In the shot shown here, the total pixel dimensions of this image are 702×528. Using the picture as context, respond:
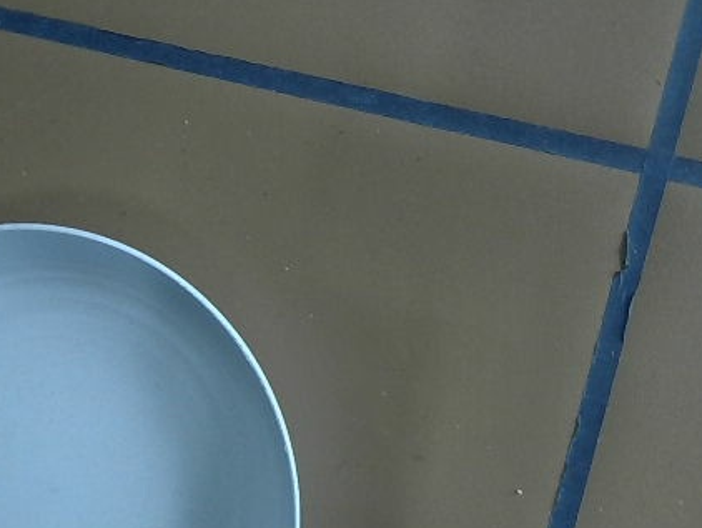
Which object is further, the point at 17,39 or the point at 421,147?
the point at 17,39

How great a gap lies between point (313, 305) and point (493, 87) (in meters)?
0.116

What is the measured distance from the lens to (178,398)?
32.6 centimetres

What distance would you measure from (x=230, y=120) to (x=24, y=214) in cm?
10.2

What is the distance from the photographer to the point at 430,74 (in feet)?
1.030

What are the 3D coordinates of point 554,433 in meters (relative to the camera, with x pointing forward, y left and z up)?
(0.311, -0.082, -0.069)

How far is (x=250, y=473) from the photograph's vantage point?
1.040ft

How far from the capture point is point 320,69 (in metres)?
0.320

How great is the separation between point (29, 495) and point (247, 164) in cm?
17.2

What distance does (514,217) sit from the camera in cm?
31.1

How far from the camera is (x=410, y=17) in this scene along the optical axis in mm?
315

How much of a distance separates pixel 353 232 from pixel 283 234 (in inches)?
1.17

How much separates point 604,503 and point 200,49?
25.1 centimetres

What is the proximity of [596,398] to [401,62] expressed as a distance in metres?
0.158

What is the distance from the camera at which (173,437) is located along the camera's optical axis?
327 mm

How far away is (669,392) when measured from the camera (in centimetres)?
30.5

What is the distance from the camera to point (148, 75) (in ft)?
1.081

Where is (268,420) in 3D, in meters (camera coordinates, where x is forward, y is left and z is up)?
(0.307, 0.033, -0.062)

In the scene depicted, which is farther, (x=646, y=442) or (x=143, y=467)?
(x=143, y=467)

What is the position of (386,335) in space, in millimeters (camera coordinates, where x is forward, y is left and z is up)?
(319, -15, -30)
